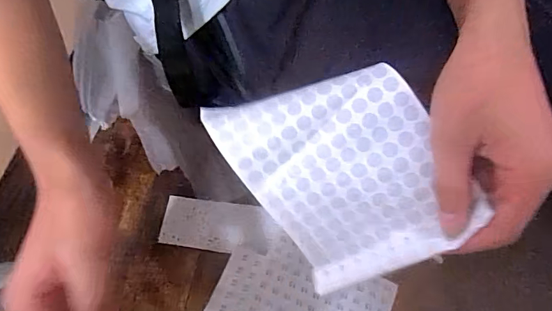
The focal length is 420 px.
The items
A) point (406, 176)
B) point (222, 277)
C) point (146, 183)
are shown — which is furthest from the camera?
point (146, 183)

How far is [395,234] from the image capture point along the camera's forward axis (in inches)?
11.13

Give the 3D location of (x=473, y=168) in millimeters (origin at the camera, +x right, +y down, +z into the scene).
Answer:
(116, 8, 250)

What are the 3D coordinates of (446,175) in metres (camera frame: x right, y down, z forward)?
(0.103, 0.012, 0.256)

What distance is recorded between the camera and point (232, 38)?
37.5cm

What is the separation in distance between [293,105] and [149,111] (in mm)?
243

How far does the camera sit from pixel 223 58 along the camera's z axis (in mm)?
384

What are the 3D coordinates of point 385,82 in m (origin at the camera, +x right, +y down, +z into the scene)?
(0.071, -0.047, 0.274)

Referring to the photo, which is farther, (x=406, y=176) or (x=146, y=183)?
(x=146, y=183)

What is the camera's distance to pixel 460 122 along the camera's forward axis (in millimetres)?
250

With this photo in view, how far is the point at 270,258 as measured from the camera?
39.6 cm

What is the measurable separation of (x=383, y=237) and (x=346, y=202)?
3.5 cm

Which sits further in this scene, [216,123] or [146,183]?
[146,183]

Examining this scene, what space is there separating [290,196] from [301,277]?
0.446ft

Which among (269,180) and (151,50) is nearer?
(269,180)

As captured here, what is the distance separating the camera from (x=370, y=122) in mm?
275

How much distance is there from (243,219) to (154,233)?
0.297 feet

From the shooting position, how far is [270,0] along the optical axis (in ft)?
1.215

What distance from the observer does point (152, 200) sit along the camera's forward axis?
0.435 metres

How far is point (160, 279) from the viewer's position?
0.403 metres

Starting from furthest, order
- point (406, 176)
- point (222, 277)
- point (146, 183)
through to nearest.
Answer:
point (146, 183) > point (222, 277) > point (406, 176)

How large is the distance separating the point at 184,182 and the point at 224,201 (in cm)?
5.0

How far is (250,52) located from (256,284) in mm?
208
